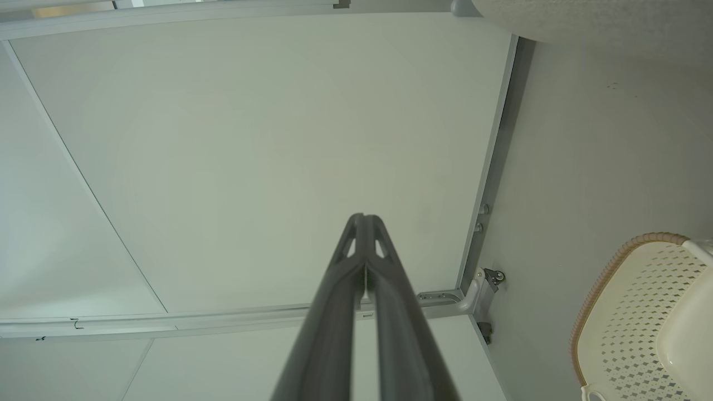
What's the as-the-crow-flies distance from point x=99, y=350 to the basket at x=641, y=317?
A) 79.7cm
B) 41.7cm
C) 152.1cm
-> C
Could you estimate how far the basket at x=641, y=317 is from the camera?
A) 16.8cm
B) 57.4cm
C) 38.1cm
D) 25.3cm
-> C
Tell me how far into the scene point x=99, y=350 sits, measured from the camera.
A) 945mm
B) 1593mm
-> A
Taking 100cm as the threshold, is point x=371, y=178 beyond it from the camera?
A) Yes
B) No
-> B
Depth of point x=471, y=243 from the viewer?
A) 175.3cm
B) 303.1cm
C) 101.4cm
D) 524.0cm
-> C
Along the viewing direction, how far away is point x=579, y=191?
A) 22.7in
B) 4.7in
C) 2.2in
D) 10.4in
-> A
